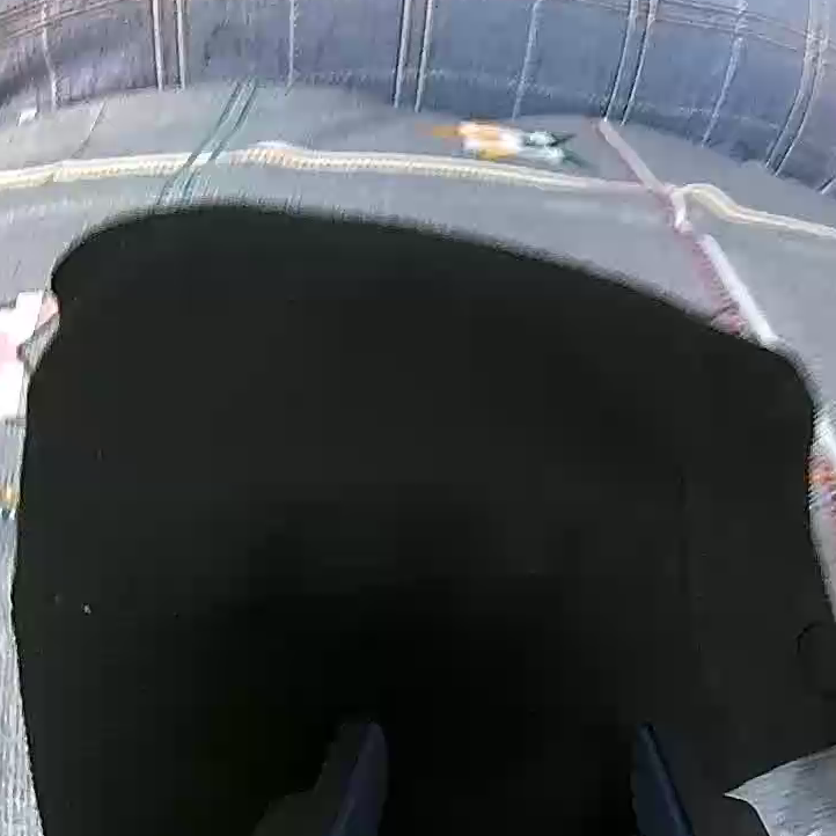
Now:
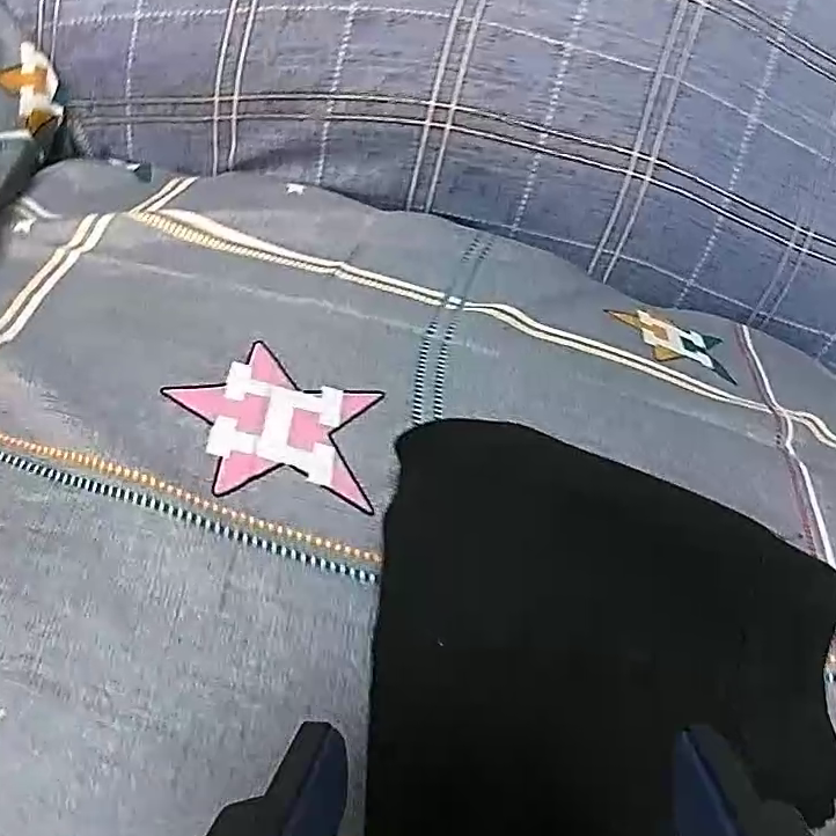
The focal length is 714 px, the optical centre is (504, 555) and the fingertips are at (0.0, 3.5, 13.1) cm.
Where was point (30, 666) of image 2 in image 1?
out of view
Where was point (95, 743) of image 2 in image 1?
out of view
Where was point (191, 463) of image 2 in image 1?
out of view
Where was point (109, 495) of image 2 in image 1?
out of view
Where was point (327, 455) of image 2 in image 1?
[13, 376]
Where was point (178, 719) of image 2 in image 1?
out of view
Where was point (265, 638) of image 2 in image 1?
out of view
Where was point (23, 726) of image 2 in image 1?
out of view
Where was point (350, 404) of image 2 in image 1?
[49, 307]
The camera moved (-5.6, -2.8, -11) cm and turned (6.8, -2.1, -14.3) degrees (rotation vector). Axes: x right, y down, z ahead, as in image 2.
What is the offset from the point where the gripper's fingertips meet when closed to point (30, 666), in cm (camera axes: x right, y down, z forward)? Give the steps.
In image 1: out of view, so can't triangulate
Depth: about 21.4 cm
Right of the camera: about -17.1 cm
Down from the camera: about 4.0 cm
From the fingertips = (right, down, depth) - fingertips = (-17.1, 4.0, 21.4) - (0.0, 3.5, 13.1) = (-17.1, 0.5, 8.3) cm
Between the fingers? no
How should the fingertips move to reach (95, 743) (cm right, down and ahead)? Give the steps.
In image 1: out of view, so can't triangulate
Depth: about 21.0 cm
Right of the camera: about -14.0 cm
Down from the camera: about 6.5 cm
From the fingertips = (right, down, depth) - fingertips = (-14.0, 6.5, 21.0) - (0.0, 3.5, 13.1) = (-14.0, 3.0, 7.9) cm
Between the fingers? no
